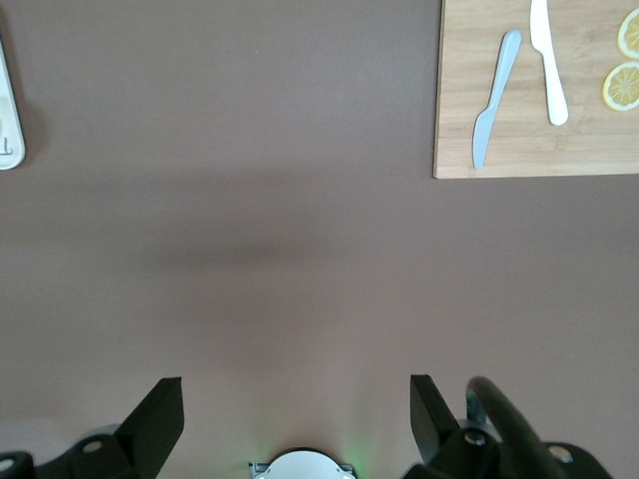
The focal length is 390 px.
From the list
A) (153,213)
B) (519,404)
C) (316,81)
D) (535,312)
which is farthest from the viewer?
(519,404)

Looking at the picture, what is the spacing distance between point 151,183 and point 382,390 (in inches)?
19.40

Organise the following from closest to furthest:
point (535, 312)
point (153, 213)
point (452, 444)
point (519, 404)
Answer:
point (452, 444) < point (153, 213) < point (535, 312) < point (519, 404)

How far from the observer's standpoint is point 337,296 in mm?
600

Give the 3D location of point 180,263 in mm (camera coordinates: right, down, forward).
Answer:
(-214, 35, 583)

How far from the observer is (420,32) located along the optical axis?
49.3cm

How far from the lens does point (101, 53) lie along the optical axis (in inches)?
19.60

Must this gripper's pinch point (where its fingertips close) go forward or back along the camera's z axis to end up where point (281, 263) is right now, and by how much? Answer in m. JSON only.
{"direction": "forward", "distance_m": 0.420}

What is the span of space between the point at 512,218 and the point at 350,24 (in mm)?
351

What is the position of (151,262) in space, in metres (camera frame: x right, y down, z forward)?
(-0.258, 0.033, 0.583)

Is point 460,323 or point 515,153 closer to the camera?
point 515,153

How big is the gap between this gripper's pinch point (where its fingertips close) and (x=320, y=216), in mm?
411

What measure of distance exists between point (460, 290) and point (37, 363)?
69.8cm

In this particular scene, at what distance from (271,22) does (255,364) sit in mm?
506

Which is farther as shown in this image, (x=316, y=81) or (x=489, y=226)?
(x=489, y=226)

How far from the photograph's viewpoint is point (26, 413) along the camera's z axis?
0.66 m

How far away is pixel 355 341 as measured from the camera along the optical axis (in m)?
0.62

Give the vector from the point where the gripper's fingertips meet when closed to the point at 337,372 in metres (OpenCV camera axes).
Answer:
(0.038, 0.159, 0.476)

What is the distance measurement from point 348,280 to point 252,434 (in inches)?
13.23

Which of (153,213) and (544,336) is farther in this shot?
(544,336)

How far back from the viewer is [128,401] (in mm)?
656

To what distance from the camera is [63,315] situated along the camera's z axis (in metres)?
0.61

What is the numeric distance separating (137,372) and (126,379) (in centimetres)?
2.5

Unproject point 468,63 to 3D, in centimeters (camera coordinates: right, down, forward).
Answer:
(19.0, -23.0, 49.5)

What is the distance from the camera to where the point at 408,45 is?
1.630ft

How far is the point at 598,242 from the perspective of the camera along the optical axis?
574 millimetres

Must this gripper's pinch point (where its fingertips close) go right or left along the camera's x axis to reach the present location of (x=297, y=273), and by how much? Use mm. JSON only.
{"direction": "left", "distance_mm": 27}
